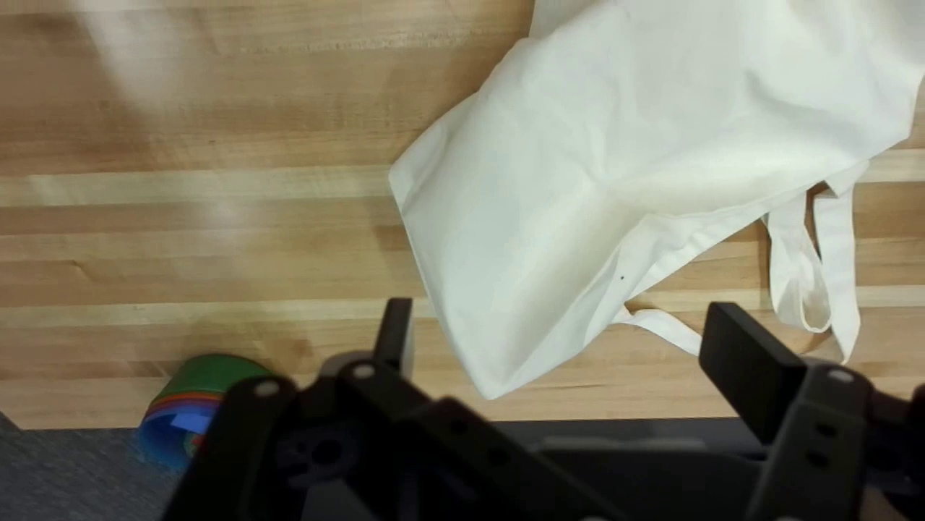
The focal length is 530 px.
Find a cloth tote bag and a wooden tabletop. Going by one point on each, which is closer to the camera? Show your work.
Cloth tote bag: at (535, 202), depth ≈ 27.0 cm
Wooden tabletop: at (203, 261), depth ≈ 41.5 cm
Compare the depths: 27.0 < 41.5
Closer: cloth tote bag
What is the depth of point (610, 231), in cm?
27.9
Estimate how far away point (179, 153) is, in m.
0.351
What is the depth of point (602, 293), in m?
0.309
